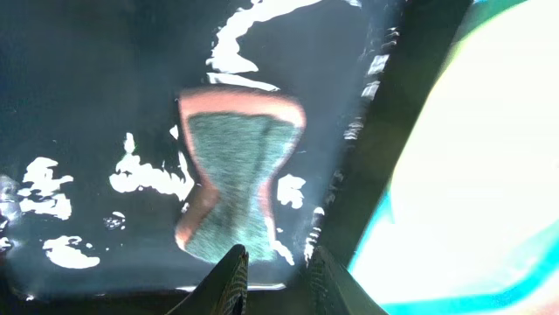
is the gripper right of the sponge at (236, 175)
Yes.

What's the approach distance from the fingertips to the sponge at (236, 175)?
4.6 centimeters or so.

